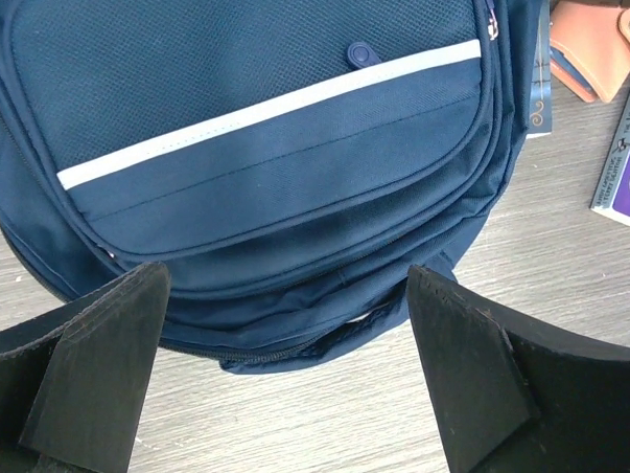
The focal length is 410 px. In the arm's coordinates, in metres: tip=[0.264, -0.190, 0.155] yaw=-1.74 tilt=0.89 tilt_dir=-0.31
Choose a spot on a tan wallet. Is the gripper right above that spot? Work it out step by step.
Tan wallet: at (589, 34)
Going straight down, the gripper lands at: (267, 258)
Offset right in the picture ≈ 0.246 m
Offset up in the picture ≈ 0.160 m
Picture right, in the arm's axes = (cos(yaw), sin(yaw)) = (cos(-1.74), sin(-1.74)) = (-0.168, -0.986)
Picture up, in the arm's axes = (-sin(yaw), cos(yaw)) = (0.986, -0.168)
Move = offset right × picture right + offset up × picture up = 0.246 × (-0.168, -0.986) + 0.160 × (0.986, -0.168) = (0.116, -0.269) m
Target = tip + move = (0.264, -0.190) + (0.116, -0.269) = (0.380, -0.459) m
Distance to move = √(0.116² + (-0.269)²) = 0.293 m
Lined up (within 0.02 m)? 0.293 ≥ 0.02, so no
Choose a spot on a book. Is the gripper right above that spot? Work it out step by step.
Book: at (540, 127)
Going straight down, the gripper lands at: (267, 258)
Offset right in the picture ≈ 0.198 m
Offset up in the picture ≈ 0.087 m
Picture right, in the arm's axes = (cos(yaw), sin(yaw)) = (cos(-1.74), sin(-1.74)) = (-0.168, -0.986)
Picture up, in the arm's axes = (-sin(yaw), cos(yaw)) = (0.986, -0.168)
Move = offset right × picture right + offset up × picture up = 0.198 × (-0.168, -0.986) + 0.087 × (0.986, -0.168) = (0.053, -0.210) m
Target = tip + move = (0.264, -0.190) + (0.053, -0.210) = (0.317, -0.400) m
Distance to move = √(0.053² + (-0.210)²) = 0.217 m
Lined up (within 0.02 m)? 0.217 ≥ 0.02, so no
